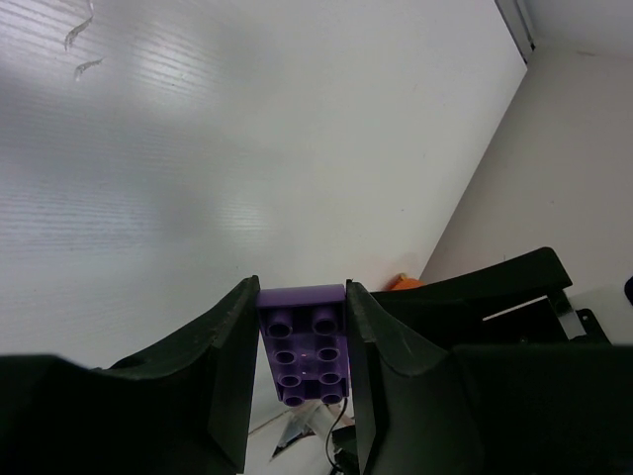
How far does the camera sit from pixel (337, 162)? approx. 16.6 inches
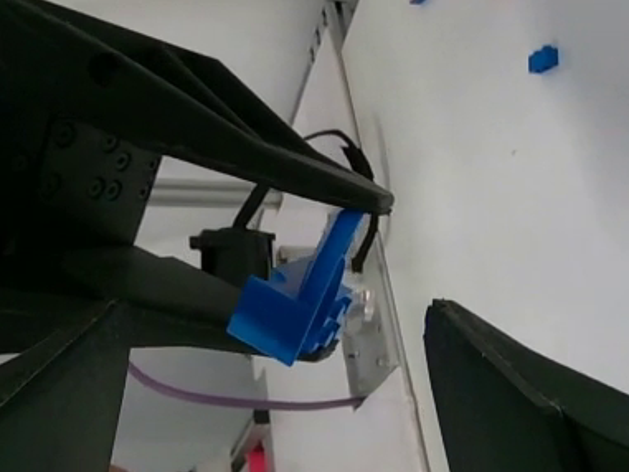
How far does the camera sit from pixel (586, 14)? approx. 12.7 inches
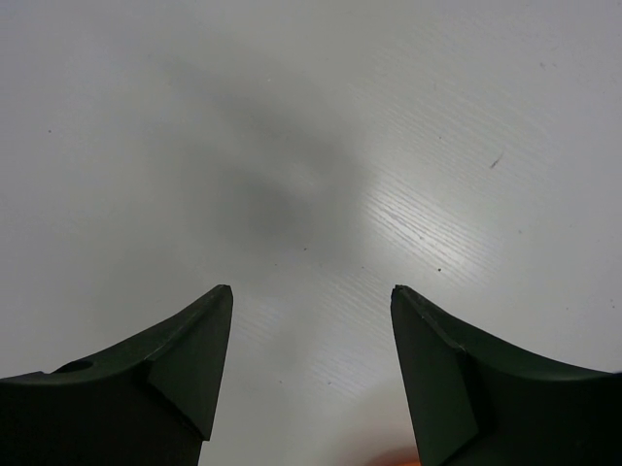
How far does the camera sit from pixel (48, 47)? approx. 11.1 inches
